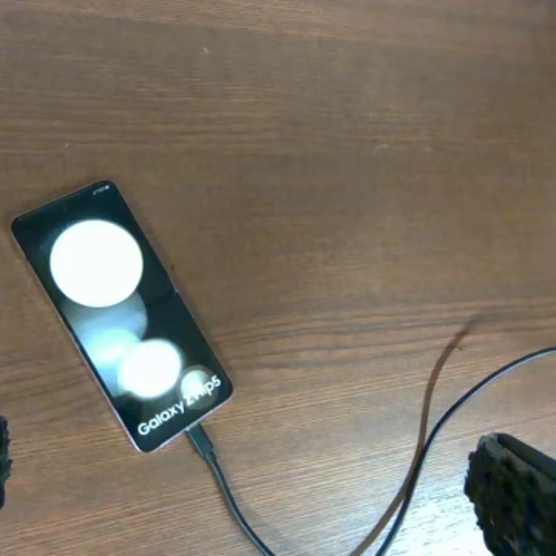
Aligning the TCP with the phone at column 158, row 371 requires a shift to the left.
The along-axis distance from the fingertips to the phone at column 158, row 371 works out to 0.186m.
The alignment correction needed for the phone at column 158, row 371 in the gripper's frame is 0.057m left and 0.118m down.
